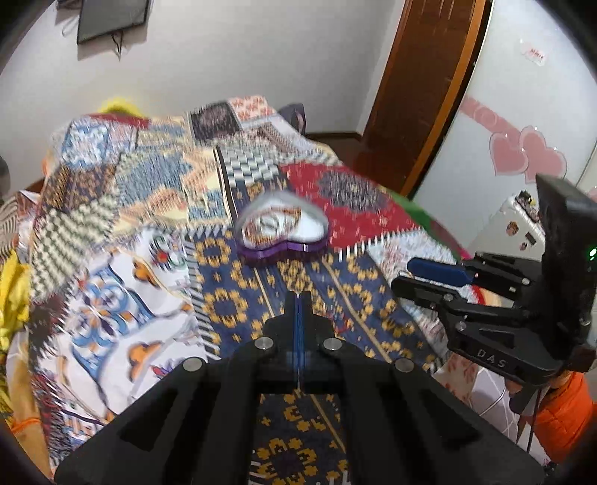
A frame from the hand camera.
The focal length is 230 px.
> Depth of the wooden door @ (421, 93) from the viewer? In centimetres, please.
129.6 cm or so.
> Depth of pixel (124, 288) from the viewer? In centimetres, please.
15.3 cm or so.
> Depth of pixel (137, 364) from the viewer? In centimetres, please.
11.3 cm or so.
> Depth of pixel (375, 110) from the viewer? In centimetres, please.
178.2 cm or so.
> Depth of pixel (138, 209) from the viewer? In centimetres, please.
24.2 cm or so.
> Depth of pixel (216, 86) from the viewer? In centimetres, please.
109.7 cm or so.
